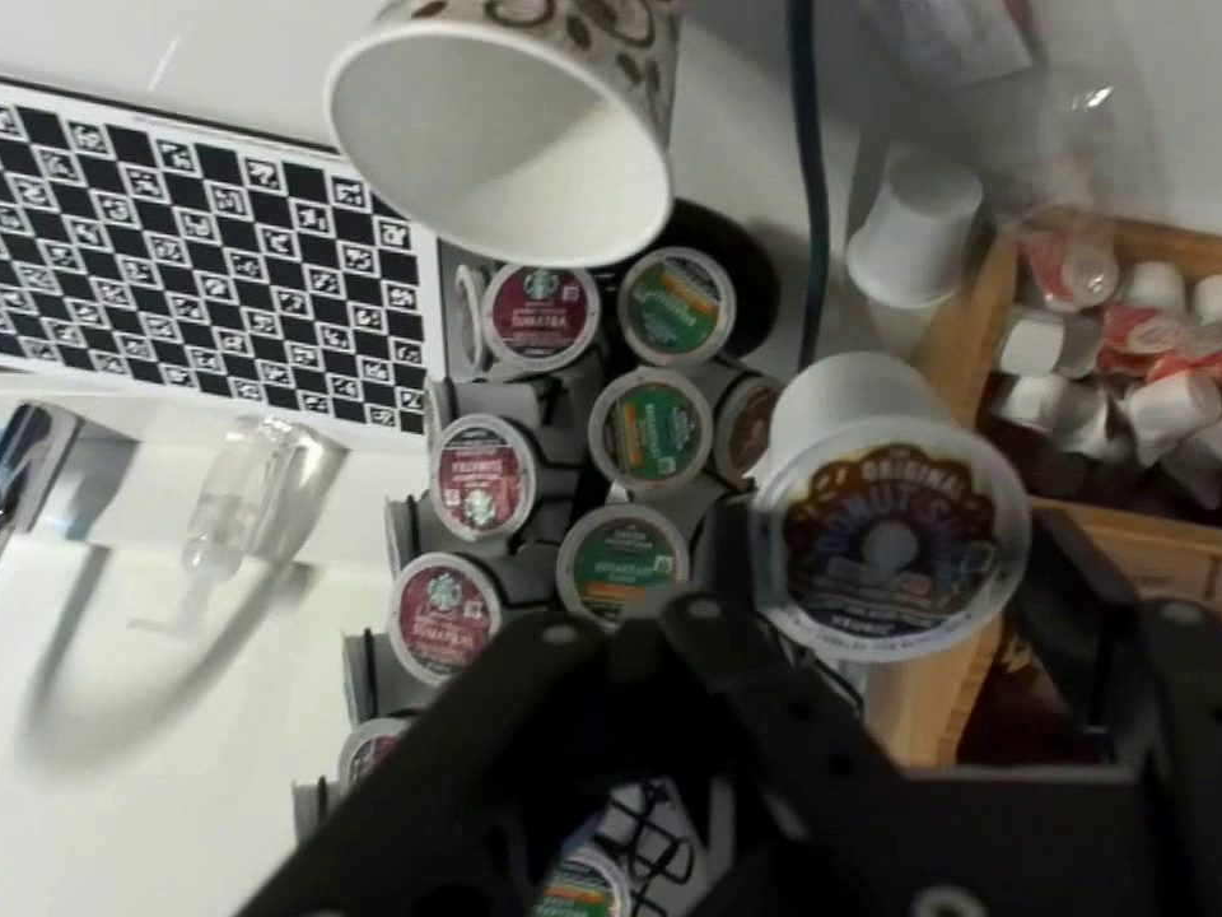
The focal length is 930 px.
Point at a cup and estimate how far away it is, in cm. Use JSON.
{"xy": [499, 97], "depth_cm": 28.0}
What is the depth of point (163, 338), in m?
0.53
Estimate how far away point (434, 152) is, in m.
0.27
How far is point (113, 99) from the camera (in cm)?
42.7
